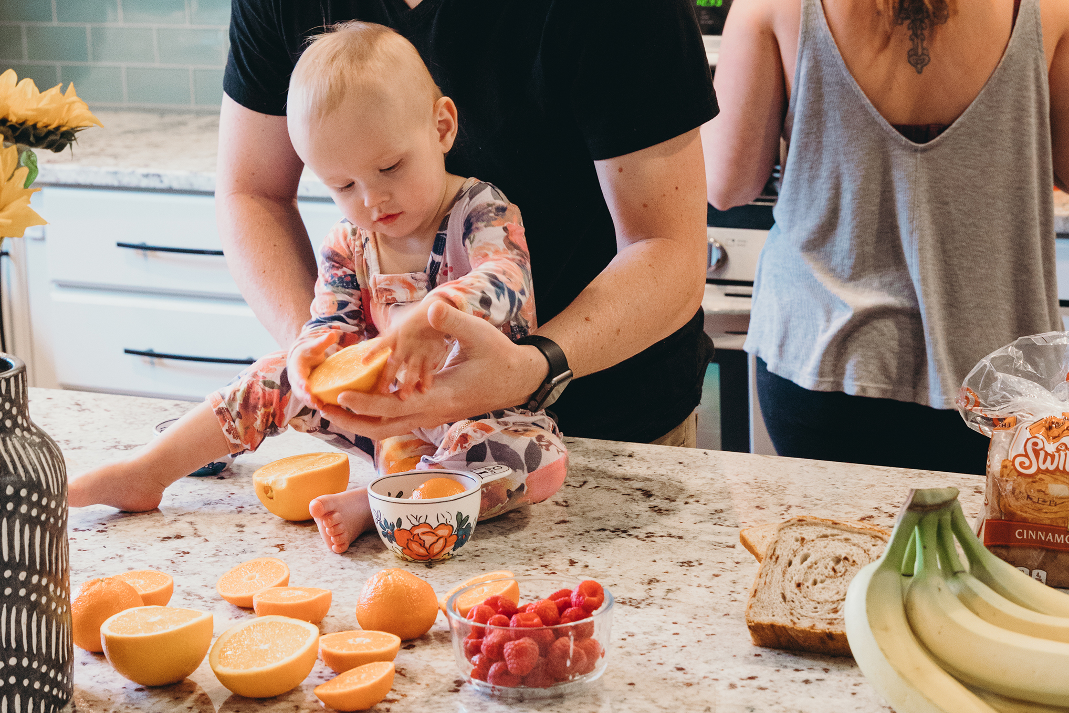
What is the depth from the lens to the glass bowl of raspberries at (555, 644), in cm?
125.3
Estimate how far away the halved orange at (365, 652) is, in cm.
127.1
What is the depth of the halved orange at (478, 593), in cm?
132.6
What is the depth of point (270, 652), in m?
1.272
